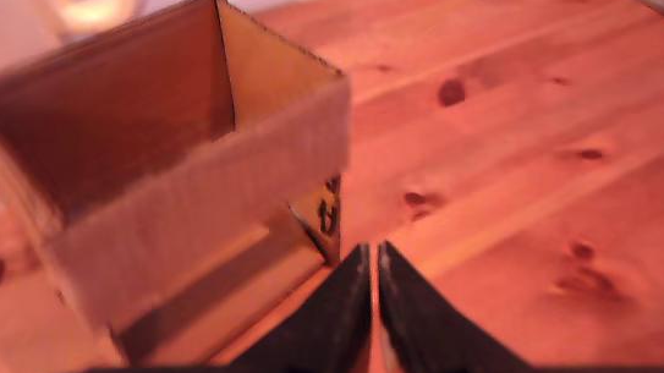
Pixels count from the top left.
Question: Give me the width of the cardboard dice tower @ (140, 158), please. Use a full sentence.
Answer: The true width of the cardboard dice tower @ (140, 158) is 16 cm.

Question: what is distance of the cardboard dice tower @ (140, 158) to the camera
Use a full sentence.
Answer: The cardboard dice tower @ (140, 158) appears at a camera distance of 37 cm.

